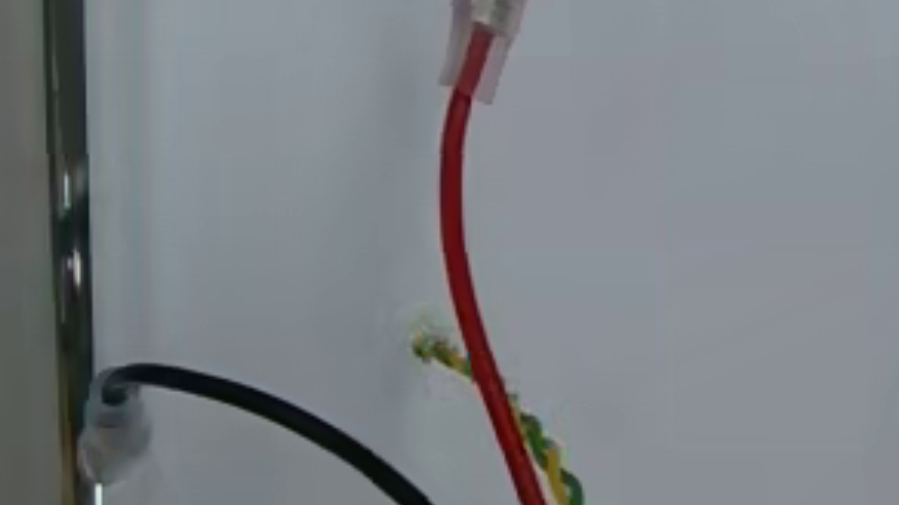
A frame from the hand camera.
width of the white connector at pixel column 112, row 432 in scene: 0.4 in.
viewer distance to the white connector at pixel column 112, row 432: 8.2 in.
